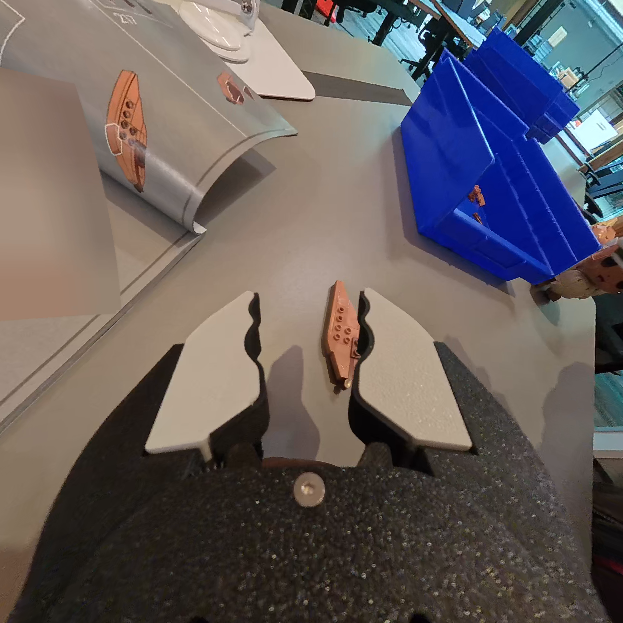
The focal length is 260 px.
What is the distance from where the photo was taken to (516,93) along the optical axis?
2.302 feet

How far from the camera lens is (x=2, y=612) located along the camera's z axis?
0.285 ft

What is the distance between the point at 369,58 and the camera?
531 millimetres

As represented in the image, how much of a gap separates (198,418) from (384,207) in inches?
12.51

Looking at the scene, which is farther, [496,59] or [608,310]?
[608,310]

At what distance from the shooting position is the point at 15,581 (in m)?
0.091

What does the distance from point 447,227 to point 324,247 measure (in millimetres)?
159

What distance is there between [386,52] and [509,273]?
0.612m

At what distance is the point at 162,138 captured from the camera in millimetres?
134

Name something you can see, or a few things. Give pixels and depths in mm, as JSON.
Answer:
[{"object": "grey table", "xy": [303, 219], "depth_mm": 239}, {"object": "brown lego wing assembly", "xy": [340, 334], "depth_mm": 193}, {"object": "open instruction booklet", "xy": [168, 128], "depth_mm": 135}, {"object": "blue parts bin", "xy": [472, 175], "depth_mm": 262}]

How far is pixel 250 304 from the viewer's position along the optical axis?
113mm

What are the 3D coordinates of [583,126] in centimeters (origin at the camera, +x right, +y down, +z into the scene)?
(432.6, -294.8, 415.6)

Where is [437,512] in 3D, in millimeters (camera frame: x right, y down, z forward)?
(22, 36, 47)

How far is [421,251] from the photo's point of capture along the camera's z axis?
316 mm

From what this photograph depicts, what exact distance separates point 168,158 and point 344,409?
181 millimetres

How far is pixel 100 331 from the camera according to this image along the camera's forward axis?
0.425ft

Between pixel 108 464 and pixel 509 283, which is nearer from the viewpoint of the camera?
pixel 108 464

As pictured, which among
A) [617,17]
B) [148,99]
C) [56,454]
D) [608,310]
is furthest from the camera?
[617,17]
